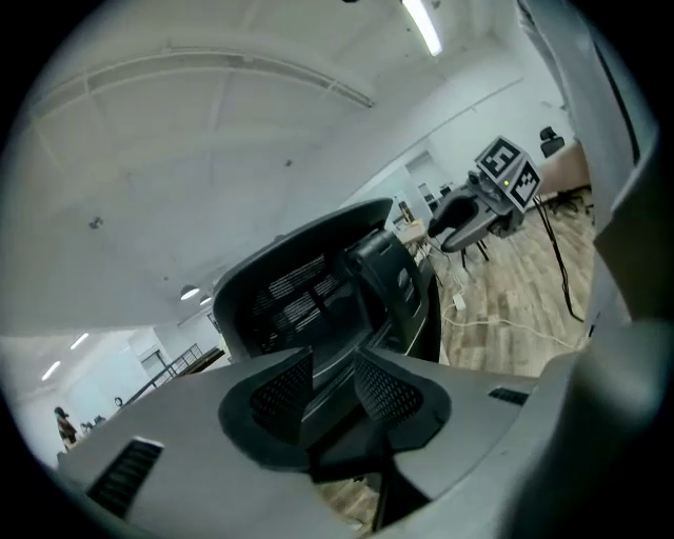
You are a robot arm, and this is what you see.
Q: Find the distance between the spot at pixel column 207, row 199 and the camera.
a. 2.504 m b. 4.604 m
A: a.
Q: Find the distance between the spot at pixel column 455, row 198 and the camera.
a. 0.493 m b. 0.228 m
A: b.
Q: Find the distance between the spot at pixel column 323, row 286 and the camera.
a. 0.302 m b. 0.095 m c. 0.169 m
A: c.
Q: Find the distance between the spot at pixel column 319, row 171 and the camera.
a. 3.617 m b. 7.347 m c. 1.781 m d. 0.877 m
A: a.
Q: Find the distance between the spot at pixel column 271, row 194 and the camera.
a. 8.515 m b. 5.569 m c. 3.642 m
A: c.
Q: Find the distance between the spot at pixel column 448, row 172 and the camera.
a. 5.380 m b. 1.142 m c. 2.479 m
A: c.
